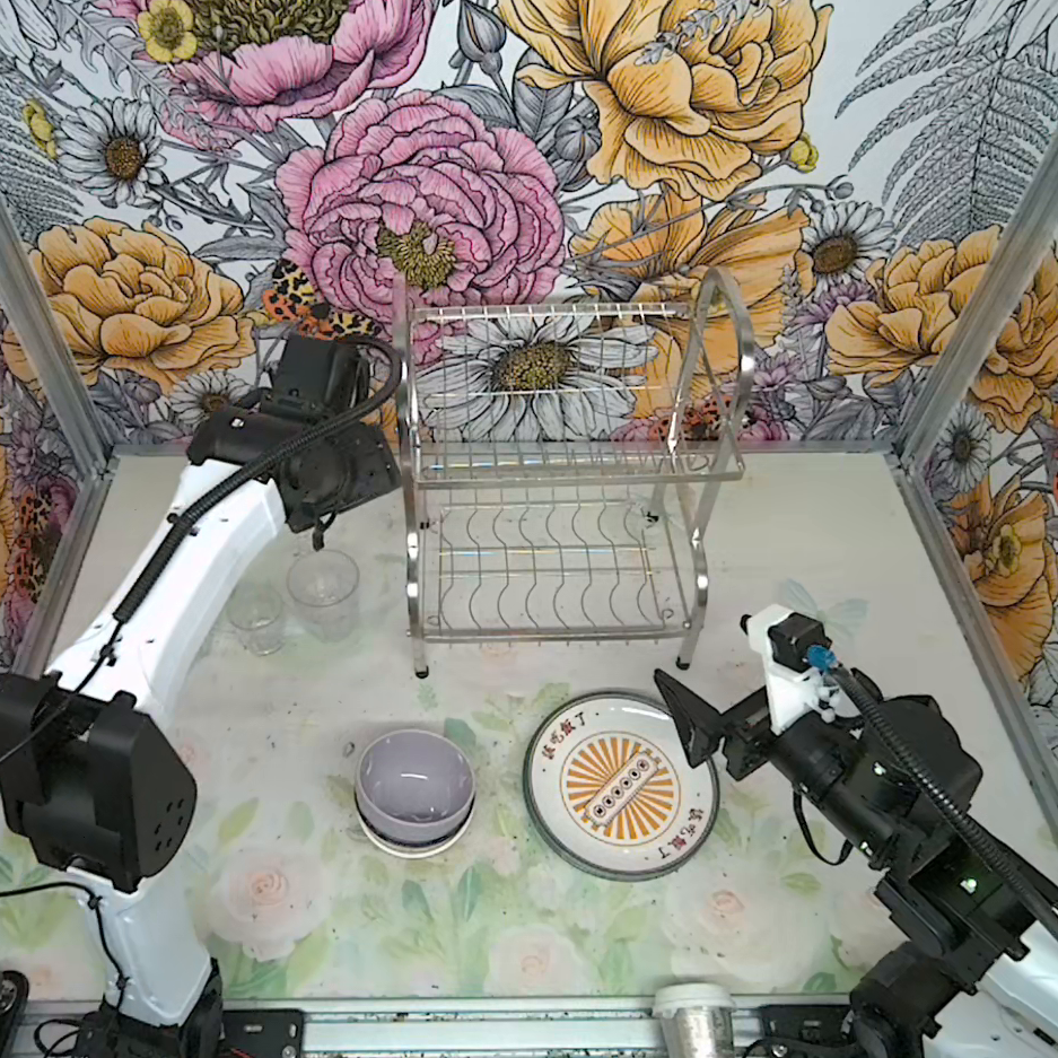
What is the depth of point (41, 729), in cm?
50.3
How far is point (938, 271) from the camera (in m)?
1.082
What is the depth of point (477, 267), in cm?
106.5
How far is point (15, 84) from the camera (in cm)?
89.9
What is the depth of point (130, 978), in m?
0.598
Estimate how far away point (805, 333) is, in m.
1.144
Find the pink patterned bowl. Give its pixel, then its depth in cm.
(431, 849), 81.2 cm
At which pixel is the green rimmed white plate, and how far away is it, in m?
(679, 860), 0.837 m
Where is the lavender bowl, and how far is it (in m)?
(414, 786), 0.866 m
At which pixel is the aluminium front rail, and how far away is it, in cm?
(395, 1049), 76.6 cm
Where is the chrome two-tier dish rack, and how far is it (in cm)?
(576, 452), 129.7 cm
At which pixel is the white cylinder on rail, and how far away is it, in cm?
(698, 1020), 72.6 cm
